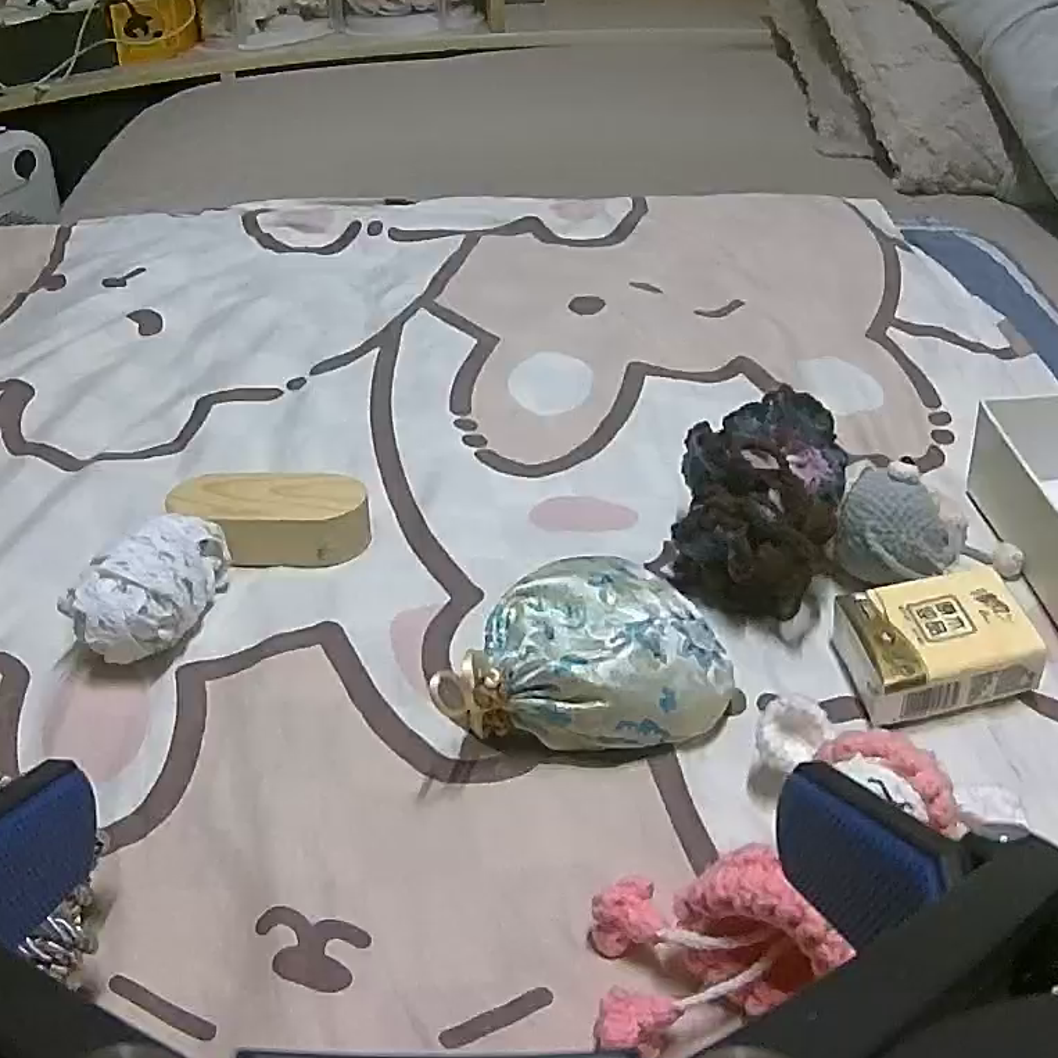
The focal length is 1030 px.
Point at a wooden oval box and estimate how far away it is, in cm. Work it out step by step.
Position in the image: (273, 520)
Edge pixels: (203, 519), (369, 519)
Span in pixels = 369 - 203 = 166 px
Physical span ~ 7.2 cm
Depth = focal length * physical span / span in pixels = 1030 * 7.2 / 166 = 44.7 cm
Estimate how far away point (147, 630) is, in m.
0.38
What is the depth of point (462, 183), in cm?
83.6
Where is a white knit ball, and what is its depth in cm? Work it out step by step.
Position in the image: (144, 590)
Edge pixels: (112, 545), (192, 637)
Span in pixels = sqrt((192 - 112)**2 + (637 - 545)**2) = 122 px
Physical span ~ 4.8 cm
Depth = focal length * physical span / span in pixels = 1030 * 4.8 / 122 = 40.5 cm
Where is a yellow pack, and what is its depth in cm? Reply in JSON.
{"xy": [946, 645], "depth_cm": 35.1}
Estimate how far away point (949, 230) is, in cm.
71.3
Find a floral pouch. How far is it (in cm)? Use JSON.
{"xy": [599, 656], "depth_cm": 34.3}
